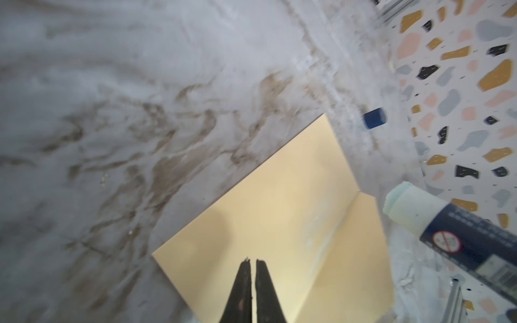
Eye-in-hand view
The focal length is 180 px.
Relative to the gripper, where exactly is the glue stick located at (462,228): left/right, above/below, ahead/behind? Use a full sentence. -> The end effector reaches the glue stick located at (462,228) with its fingertips after moving 10.0 cm to the right, 2.6 cm up and 0.3 cm forward.
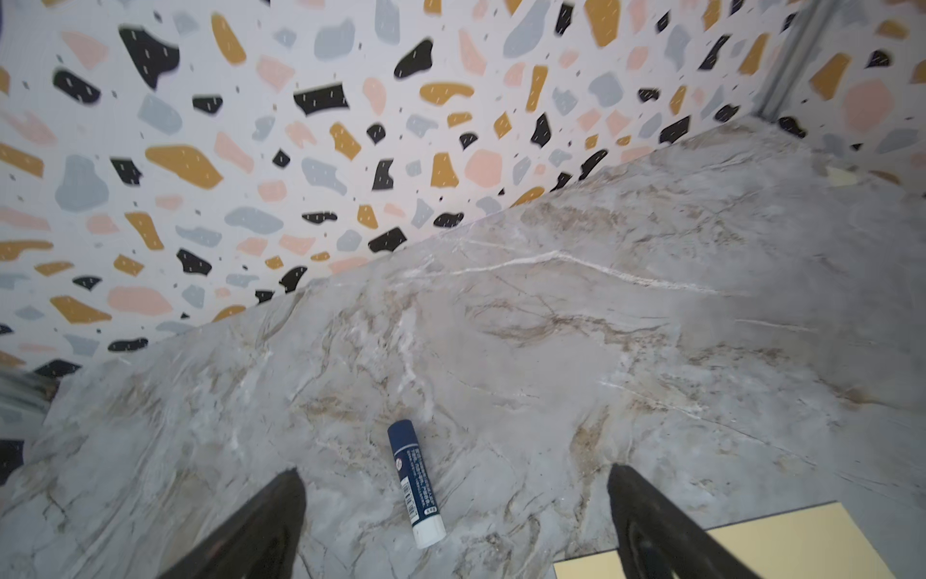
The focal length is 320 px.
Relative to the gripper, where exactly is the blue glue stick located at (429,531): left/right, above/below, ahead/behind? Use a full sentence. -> The end effector reaches the blue glue stick located at (429,531) with its fingertips after moving 2.0 cm to the left, 18.0 cm down and 9.5 cm forward.
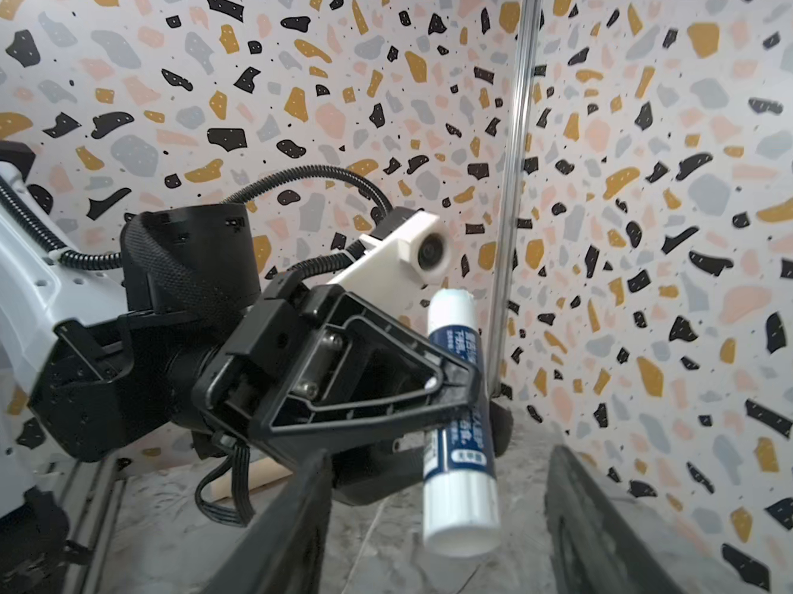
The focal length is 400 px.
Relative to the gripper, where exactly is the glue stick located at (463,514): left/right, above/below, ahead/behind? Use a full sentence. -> The end effector reaches the glue stick located at (463,514) with its fingertips after moving 0.8 cm to the right, 3.4 cm down and 1.0 cm forward.
